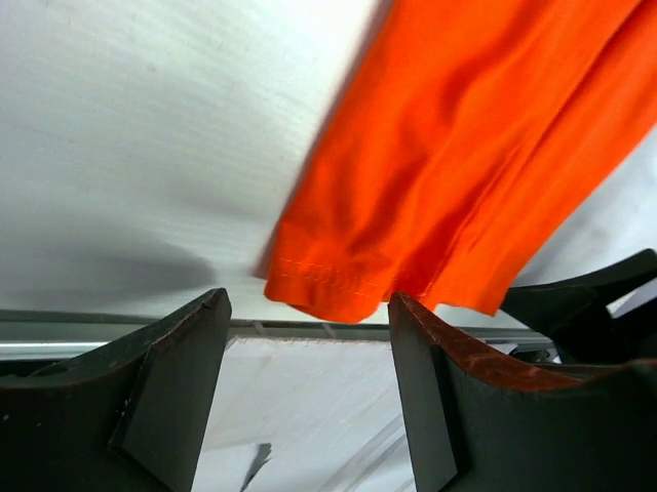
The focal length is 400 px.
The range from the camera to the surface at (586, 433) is 4 centimetres.
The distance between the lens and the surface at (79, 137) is 10 centimetres.
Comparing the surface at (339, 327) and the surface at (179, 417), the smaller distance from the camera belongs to the surface at (179, 417).
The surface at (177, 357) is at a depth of 10 centimetres.
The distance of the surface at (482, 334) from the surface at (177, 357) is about 33 centimetres.
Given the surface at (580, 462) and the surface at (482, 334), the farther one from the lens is the surface at (482, 334).
